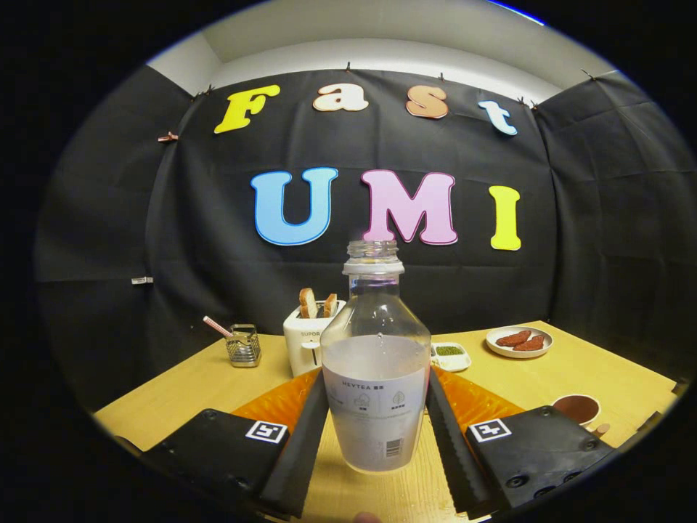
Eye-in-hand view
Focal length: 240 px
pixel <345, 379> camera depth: 0.10 meters
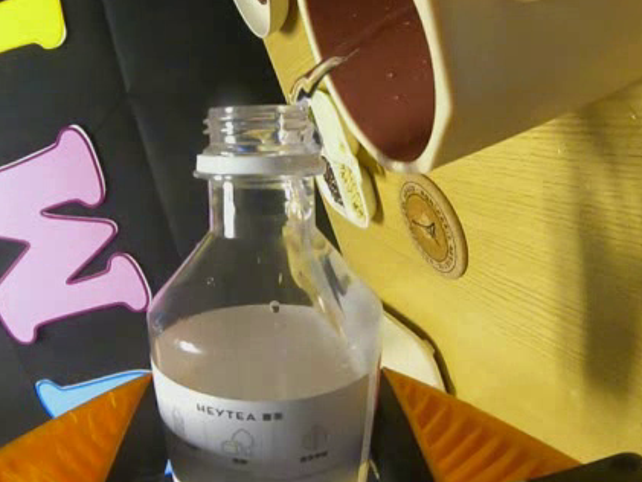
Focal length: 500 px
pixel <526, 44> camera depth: 0.09 meters
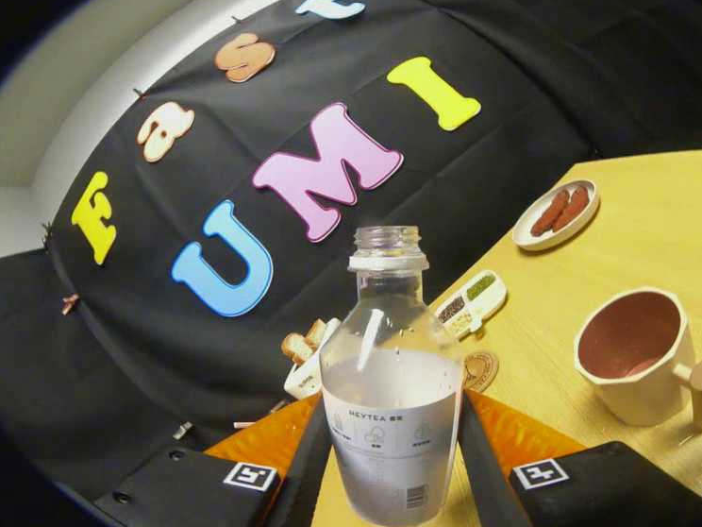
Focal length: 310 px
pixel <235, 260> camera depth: 0.81 meters
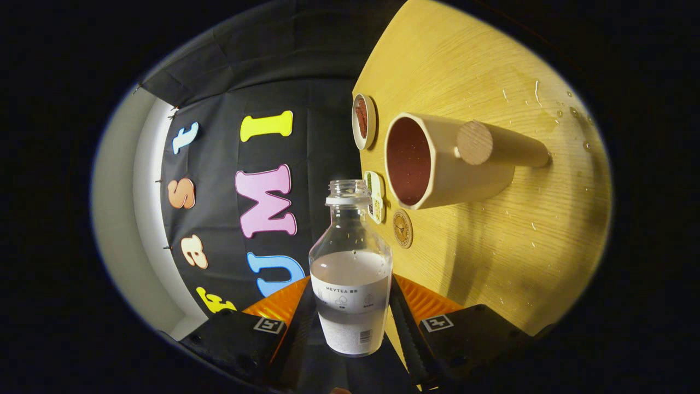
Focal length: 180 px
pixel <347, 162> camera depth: 0.78 meters
